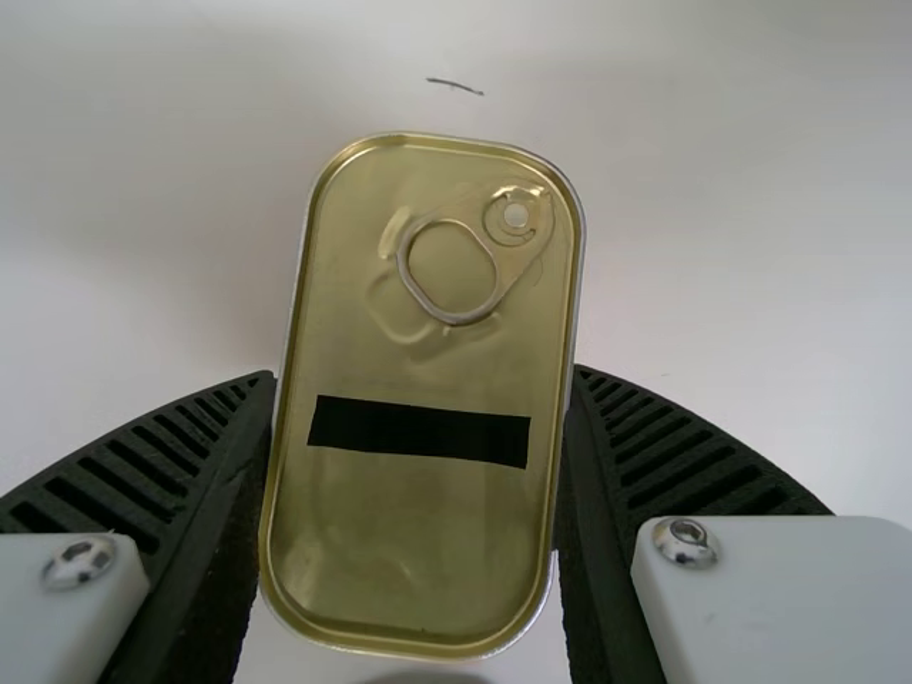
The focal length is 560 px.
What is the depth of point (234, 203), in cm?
20.1
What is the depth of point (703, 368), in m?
0.25
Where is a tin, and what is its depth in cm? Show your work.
Pixel: (413, 540)
Edges: (392, 655), (452, 138)
Size in the image = √((452 − 392)² + (655 − 138)²) = 520 px
Physical size ≈ 10.5 cm
Distance = focal length × physical size ÷ size in the image = 560 × 10.5 ÷ 520 = 11.3 cm
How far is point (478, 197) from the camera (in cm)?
11.8
